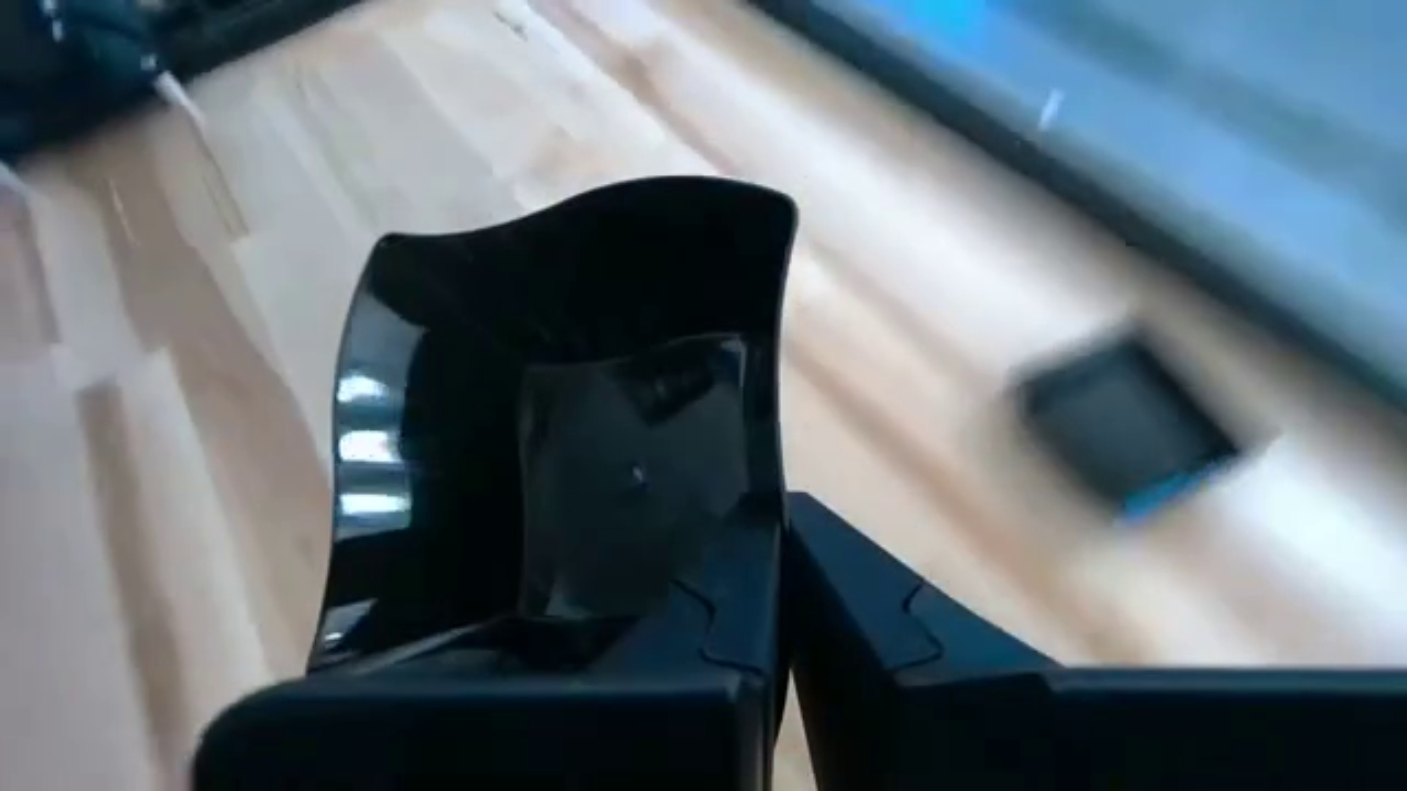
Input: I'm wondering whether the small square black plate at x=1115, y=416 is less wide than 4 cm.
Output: No
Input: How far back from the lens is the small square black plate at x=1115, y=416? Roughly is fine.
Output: I'd estimate 10 in.
